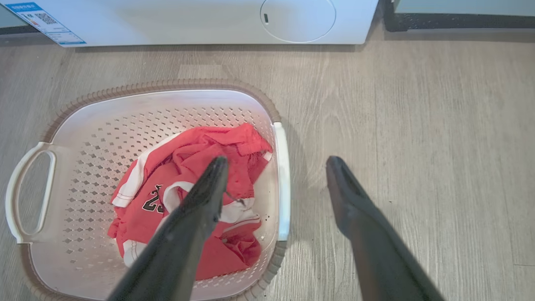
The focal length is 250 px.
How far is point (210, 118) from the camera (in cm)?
35.1
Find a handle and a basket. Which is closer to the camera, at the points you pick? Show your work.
Handle: pixel (22, 236), depth: about 24.7 cm
Basket: pixel (119, 119), depth: about 33.2 cm
Depths: 24.7 < 33.2
Closer: handle
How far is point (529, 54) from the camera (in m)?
0.411
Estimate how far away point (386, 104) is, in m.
0.409
